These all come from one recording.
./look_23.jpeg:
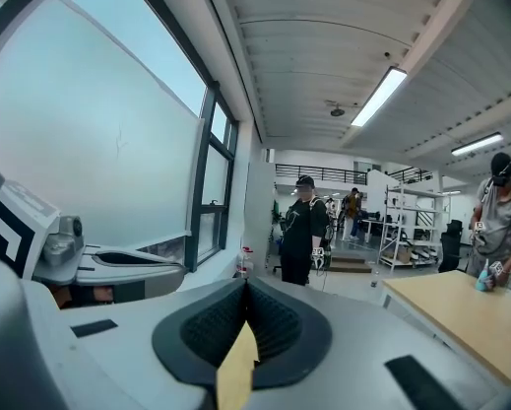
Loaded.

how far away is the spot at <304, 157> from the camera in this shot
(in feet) approx. 15.7 feet
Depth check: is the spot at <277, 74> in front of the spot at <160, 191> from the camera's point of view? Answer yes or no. no
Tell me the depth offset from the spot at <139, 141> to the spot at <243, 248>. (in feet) approx. 4.3 feet
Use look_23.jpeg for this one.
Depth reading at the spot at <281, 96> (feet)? approx. 6.5 feet
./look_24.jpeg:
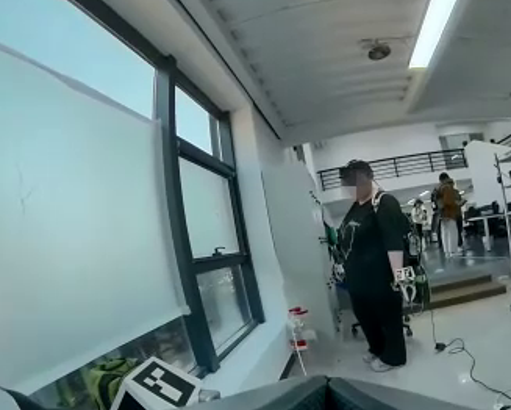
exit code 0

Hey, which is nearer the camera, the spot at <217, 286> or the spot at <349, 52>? the spot at <217, 286>
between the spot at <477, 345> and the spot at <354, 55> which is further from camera the spot at <354, 55>
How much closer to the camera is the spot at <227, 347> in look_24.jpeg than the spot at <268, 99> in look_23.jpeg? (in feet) 1.8 feet
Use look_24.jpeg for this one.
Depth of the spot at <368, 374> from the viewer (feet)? approx. 4.0 feet
